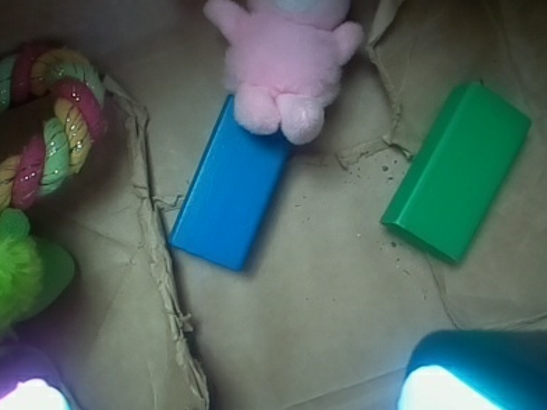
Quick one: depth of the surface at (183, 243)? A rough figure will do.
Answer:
Approx. 0.17 metres
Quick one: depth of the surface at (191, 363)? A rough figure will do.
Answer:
Approx. 0.16 metres
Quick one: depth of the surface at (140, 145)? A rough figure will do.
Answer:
Approx. 0.18 metres
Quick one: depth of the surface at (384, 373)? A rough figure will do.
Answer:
Approx. 0.18 metres
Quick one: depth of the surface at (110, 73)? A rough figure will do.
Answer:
Approx. 0.19 metres
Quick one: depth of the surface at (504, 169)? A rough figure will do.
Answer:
Approx. 0.18 metres
